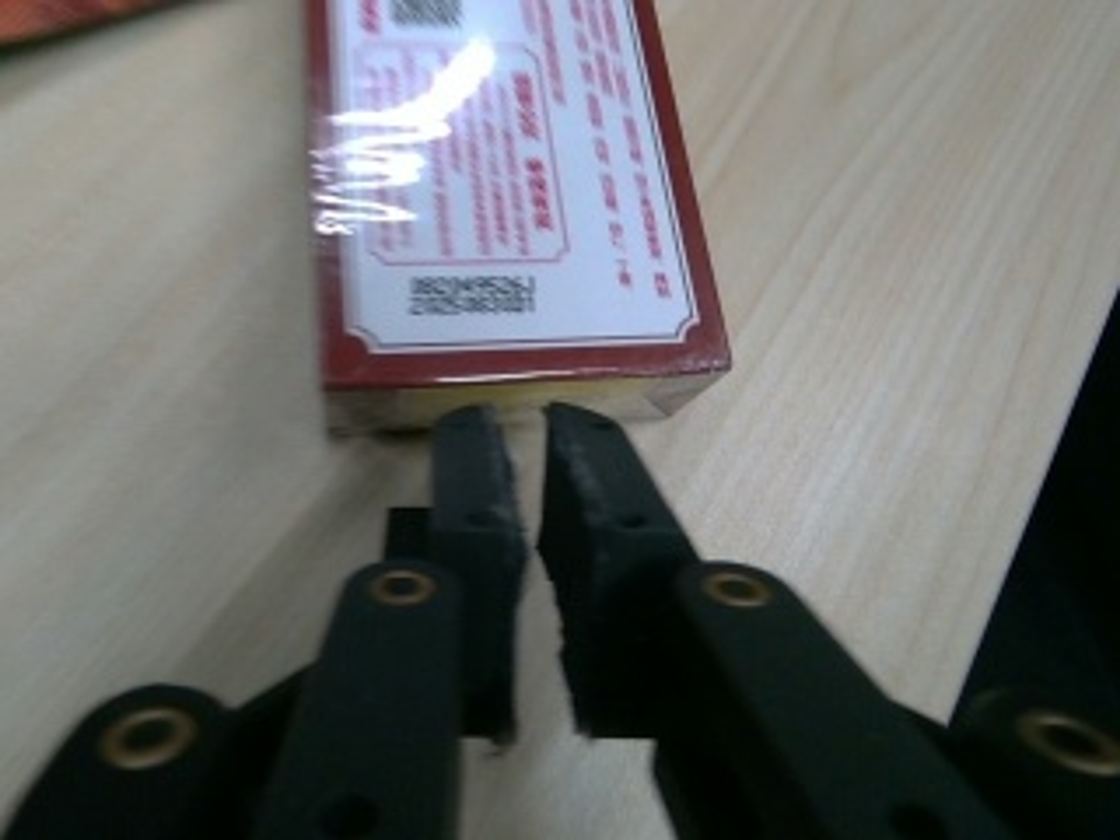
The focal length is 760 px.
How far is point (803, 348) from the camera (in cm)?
14.2
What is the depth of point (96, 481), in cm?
11.8
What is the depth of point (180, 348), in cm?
12.6
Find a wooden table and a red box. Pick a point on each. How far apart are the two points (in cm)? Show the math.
Wooden table: pixel (64, 456), depth ≈ 11.9 cm
Red box: pixel (502, 194), depth ≈ 11.0 cm
Offset across the image ≈ 7.8 cm
Depth offset = 11.9 - 11.0 = 0.9 cm
Total distance = √(offset across the image² + depth offset²) = √(7.8² + 0.9²) = 7.9 cm
